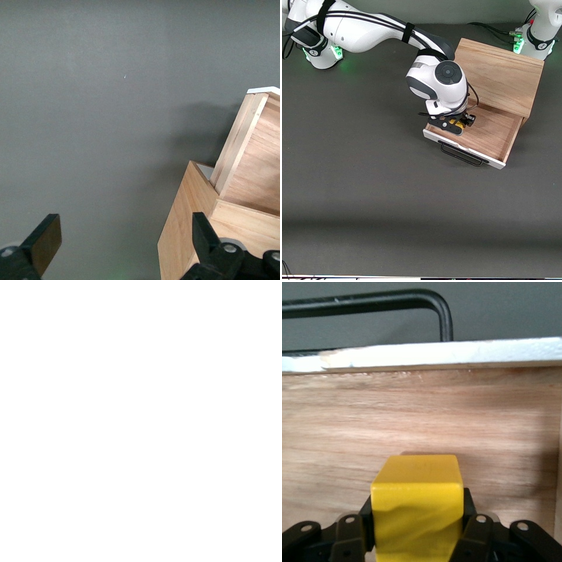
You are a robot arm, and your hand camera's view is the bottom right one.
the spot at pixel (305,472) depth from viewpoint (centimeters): 18.7
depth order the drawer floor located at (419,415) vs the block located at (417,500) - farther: drawer floor
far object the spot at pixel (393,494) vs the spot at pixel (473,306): spot at pixel (473,306)
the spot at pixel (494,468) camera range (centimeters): 16.7
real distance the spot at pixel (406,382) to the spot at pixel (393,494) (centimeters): 7.4
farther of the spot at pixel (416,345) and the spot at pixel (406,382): spot at pixel (406,382)
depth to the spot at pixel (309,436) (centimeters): 18.0
